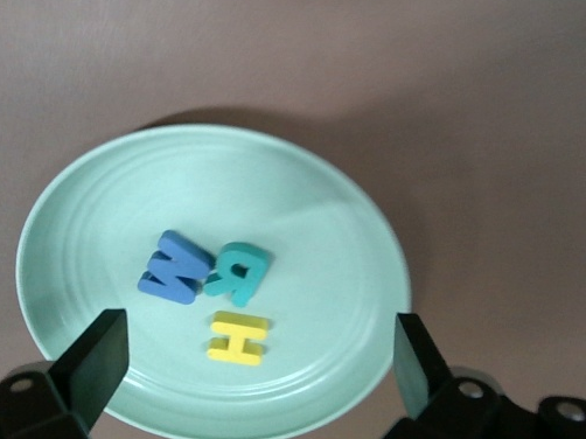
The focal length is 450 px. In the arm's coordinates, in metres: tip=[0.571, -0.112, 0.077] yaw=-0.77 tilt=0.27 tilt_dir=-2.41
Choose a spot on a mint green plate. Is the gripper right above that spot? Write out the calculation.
Mint green plate: pixel (218, 183)
Going straight down, the gripper lands at: (273, 231)
Error right in the picture ≈ -0.026 m
Error up in the picture ≈ 0.027 m
Picture right, in the arm's axes = (cos(yaw), sin(yaw)) = (cos(-0.77), sin(-0.77)) = (0.718, -0.696)
Picture up, in the arm's axes = (-sin(yaw), cos(yaw)) = (0.696, 0.718)
Move = error right · picture right + error up · picture up = -0.026 · (0.718, -0.696) + 0.027 · (0.696, 0.718) = (0.000, 0.037) m
New position = tip + move = (0.571, -0.112) + (0.000, 0.037) = (0.571, -0.075) m
Length of the move = √(0.000² + 0.037²) = 0.037 m
Lined up (within 0.02 m)? 0.037 ≥ 0.02, so no
